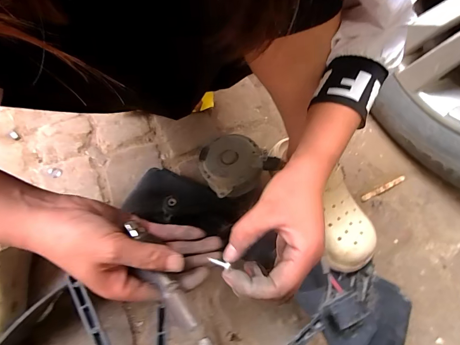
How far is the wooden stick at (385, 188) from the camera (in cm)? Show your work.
Endpoints: (360, 200), (405, 178)
Actual span ≈ 9.8 cm
Span in the image = √((405 − 360)² + (200 − 178)²) = 50 px
Focal length ≈ 310 px
Depth = focal length × actual span / span in the image = 310 × 9.8 / 50 = 60.8 cm
